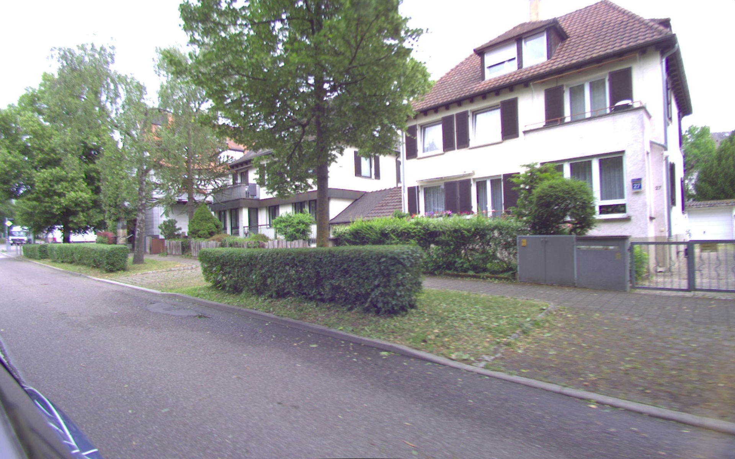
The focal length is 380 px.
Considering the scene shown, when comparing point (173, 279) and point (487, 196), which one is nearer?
point (173, 279)

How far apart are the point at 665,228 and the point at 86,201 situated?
29.4m

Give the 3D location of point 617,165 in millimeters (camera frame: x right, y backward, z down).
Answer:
(7792, -11633, -1873)

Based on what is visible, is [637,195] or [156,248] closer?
[637,195]

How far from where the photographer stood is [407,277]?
5753 millimetres

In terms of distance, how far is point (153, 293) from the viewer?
993 cm

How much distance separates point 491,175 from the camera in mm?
15226

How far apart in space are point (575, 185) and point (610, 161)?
4435mm

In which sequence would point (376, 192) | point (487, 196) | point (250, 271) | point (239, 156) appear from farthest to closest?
1. point (239, 156)
2. point (376, 192)
3. point (487, 196)
4. point (250, 271)

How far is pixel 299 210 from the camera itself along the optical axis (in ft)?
81.0

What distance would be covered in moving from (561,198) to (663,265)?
226 centimetres

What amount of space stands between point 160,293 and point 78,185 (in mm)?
19569

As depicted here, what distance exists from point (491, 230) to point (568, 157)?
449 centimetres

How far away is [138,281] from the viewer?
12796 millimetres

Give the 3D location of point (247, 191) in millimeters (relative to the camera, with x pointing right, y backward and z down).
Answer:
(-8129, -27043, -2565)

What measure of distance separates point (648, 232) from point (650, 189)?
1.28 metres

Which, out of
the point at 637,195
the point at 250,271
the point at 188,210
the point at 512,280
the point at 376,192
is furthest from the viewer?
the point at 188,210

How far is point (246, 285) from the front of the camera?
877 cm

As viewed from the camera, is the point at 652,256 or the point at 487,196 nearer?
the point at 652,256

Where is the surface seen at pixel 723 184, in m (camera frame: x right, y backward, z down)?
(26.46, -27.95, -3.09)

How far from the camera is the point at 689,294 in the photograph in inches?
290

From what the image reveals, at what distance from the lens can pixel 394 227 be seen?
40.0ft

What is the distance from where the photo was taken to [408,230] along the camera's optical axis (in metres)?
11.6
